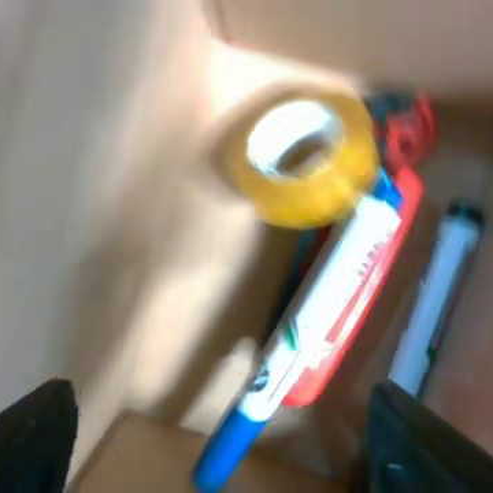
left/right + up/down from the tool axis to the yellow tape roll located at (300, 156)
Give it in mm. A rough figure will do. It needs 34 millimetres right and 27 millimetres up.
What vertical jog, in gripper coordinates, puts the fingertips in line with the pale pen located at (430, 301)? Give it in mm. In gripper coordinates, the vertical correction needed to align with the pale pen located at (430, 301) is 32 millimetres down.
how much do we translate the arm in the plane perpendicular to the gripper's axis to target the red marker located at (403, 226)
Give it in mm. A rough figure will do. The move is 71 millimetres right and 7 millimetres up.
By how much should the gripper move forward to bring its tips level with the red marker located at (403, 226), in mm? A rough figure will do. Roughly 81 millimetres.
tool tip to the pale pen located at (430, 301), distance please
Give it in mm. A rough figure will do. 133 millimetres in a straight line.
